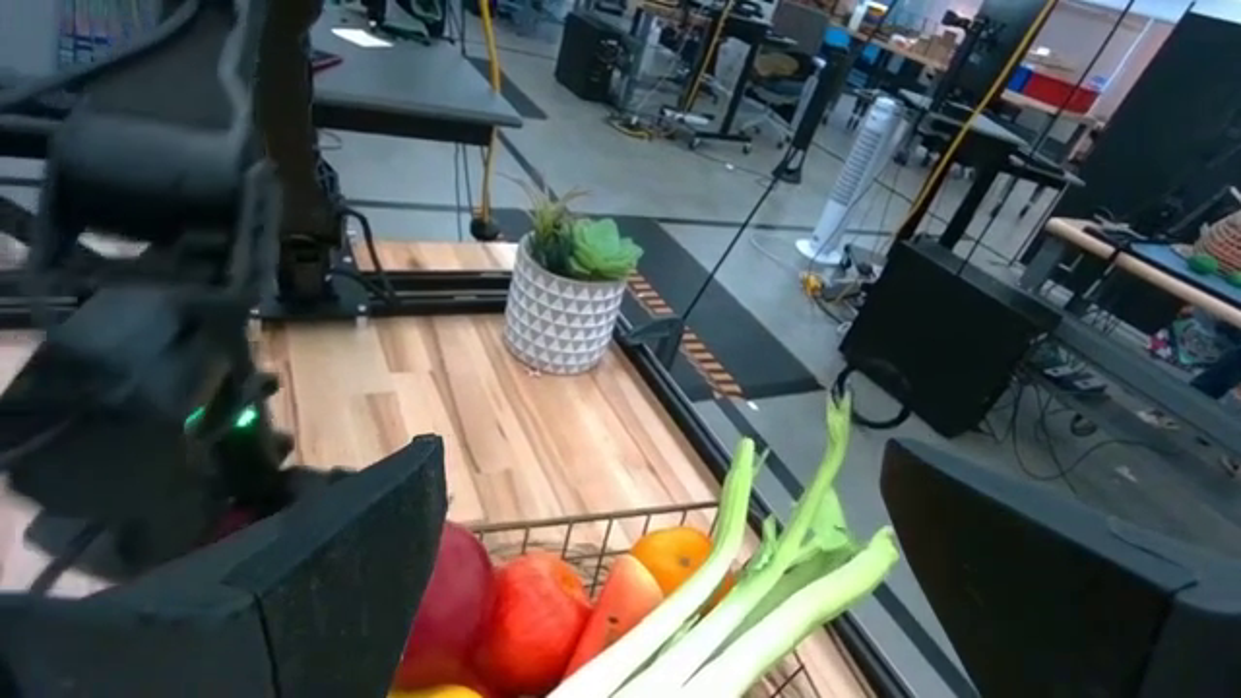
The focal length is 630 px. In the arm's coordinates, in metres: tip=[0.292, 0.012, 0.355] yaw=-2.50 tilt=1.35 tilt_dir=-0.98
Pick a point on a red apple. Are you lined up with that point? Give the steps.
Red apple: pixel (454, 607)
Going straight down, the gripper lands: below the picture
Error right in the picture ≈ -0.039 m
Error up in the picture ≈ 0.100 m
Picture right, in the arm's axes = (cos(yaw), sin(yaw)) = (cos(-2.50), sin(-2.50)) = (-0.801, -0.598)
Picture up, in the arm's axes = (-sin(yaw), cos(yaw)) = (0.598, -0.801)
Move = error right · picture right + error up · picture up = -0.039 · (-0.801, -0.598) + 0.100 · (0.598, -0.801) = (0.091, -0.057) m
New position = tip + move = (0.292, 0.012) + (0.091, -0.057) = (0.383, -0.045) m
Length of the move = √(0.091² + (-0.057)²) = 0.107 m
Lined up (within 0.02 m)? 0.107 ≥ 0.02, so no
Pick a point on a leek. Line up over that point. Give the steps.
Leek: pixel (617, 667)
Going straight down, the gripper lands: below the picture
Error right in the picture ≈ 0.042 m
Error up in the picture ≈ 0.087 m
Picture right, in the arm's axes = (cos(yaw), sin(yaw)) = (cos(-2.50), sin(-2.50)) = (-0.801, -0.598)
Picture up, in the arm's axes = (-sin(yaw), cos(yaw)) = (0.598, -0.801)
Move = error right · picture right + error up · picture up = 0.042 · (-0.801, -0.598) + 0.087 · (0.598, -0.801) = (0.018, -0.095) m
New position = tip + move = (0.292, 0.012) + (0.018, -0.095) = (0.310, -0.083) m
Length of the move = √(0.018² + (-0.095)²) = 0.097 m
Already lined up (within 0.02 m)? 0.097 ≥ 0.02, so no
